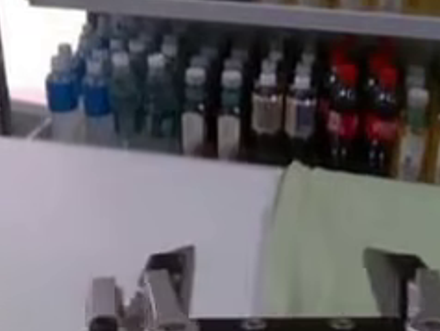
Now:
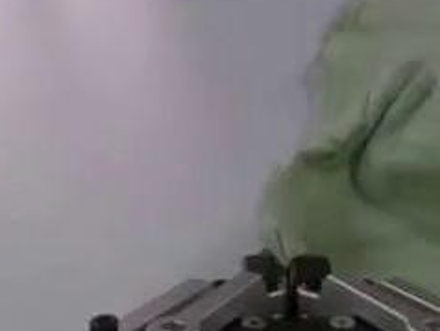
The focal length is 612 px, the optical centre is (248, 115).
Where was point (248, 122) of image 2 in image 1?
out of view
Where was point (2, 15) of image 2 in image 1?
out of view
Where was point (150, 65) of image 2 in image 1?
out of view
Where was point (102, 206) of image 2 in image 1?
out of view
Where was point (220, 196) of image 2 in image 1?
out of view
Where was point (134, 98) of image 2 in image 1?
out of view
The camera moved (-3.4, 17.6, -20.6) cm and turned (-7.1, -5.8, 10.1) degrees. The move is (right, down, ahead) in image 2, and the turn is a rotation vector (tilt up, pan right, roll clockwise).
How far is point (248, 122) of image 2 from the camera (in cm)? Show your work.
Match in image 1: out of view, so can't triangulate
Depth ≈ 37.7 cm
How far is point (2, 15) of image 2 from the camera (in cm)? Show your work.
Match in image 1: out of view, so can't triangulate
Depth ≈ 61.6 cm
